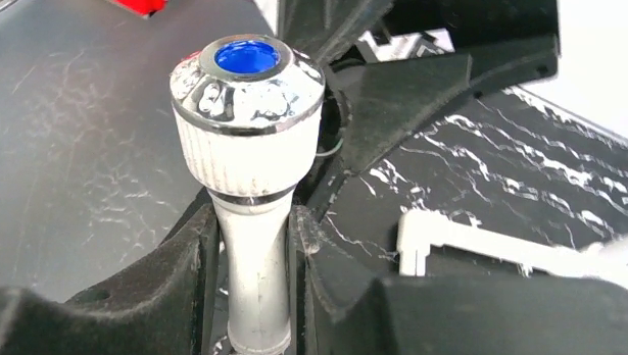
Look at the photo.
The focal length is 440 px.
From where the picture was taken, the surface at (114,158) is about 48 cm away.
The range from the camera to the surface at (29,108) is 49 cm.
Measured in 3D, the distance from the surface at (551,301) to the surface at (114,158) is 51 cm.
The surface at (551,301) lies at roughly 3 cm from the camera.
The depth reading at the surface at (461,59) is 24 cm.
